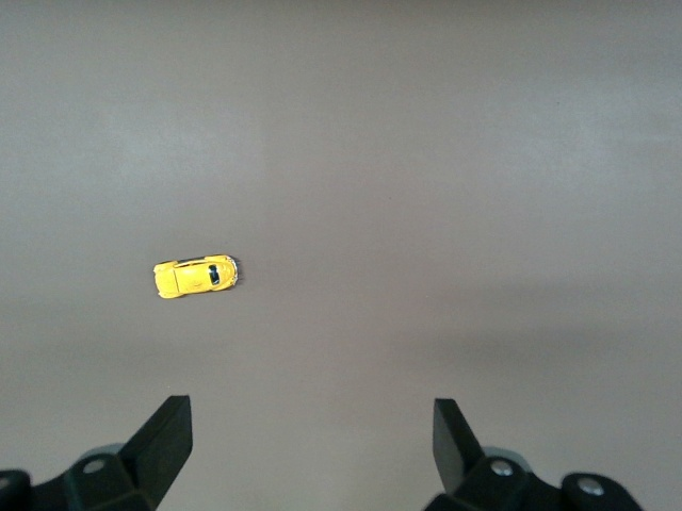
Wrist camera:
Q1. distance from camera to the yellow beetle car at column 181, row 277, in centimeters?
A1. 53

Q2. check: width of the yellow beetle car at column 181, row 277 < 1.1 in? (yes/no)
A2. No.

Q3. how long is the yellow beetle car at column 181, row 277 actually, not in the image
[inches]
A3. 4

